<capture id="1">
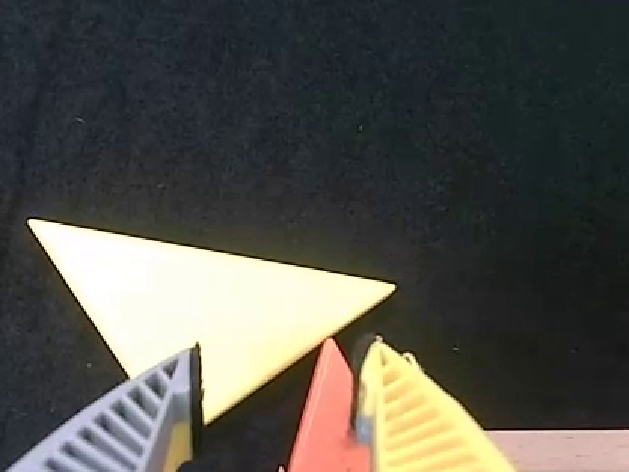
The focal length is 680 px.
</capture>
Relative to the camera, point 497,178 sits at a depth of 20.5 cm.
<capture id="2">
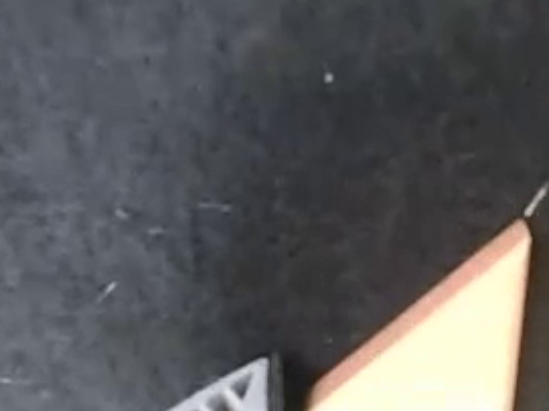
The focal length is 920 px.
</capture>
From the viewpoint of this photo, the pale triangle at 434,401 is 10.8 cm away.
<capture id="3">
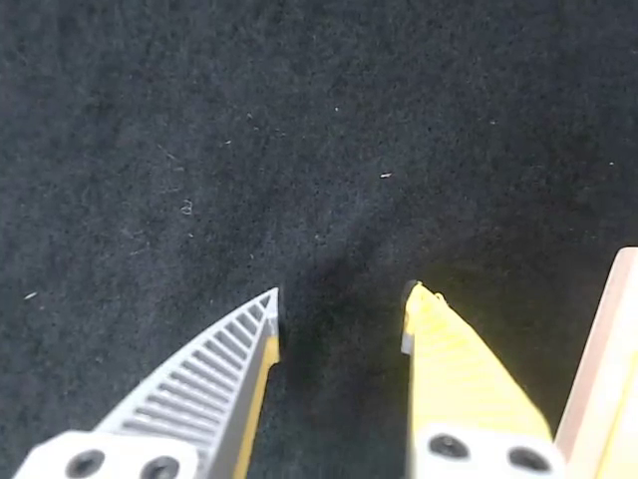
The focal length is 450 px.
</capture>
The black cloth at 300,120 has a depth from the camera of 15.0 cm.
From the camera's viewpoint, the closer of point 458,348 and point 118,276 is point 458,348.
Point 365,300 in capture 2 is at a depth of 10.8 cm.
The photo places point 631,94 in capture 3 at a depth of 15.5 cm.
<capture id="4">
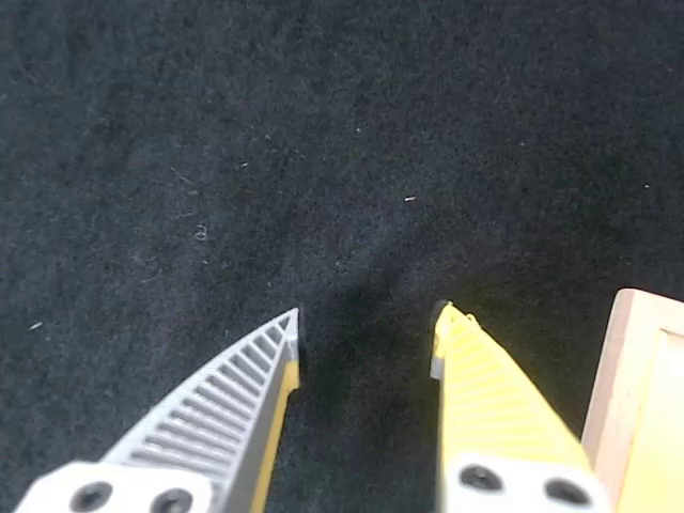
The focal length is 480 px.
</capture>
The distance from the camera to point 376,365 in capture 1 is 12.8 cm.
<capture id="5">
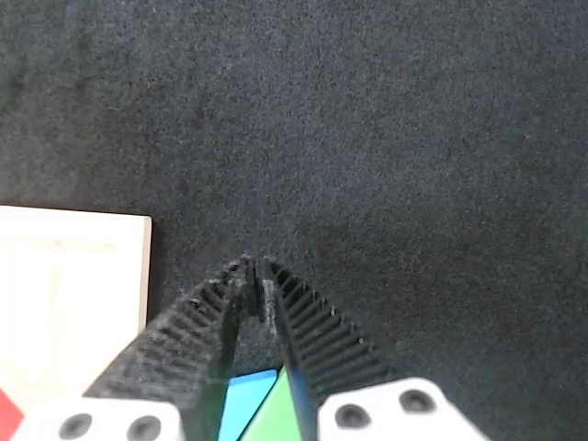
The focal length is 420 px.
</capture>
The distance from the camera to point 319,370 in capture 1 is 17.3 cm.
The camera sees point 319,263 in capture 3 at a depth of 14.7 cm.
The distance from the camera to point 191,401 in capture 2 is 10.8 cm.
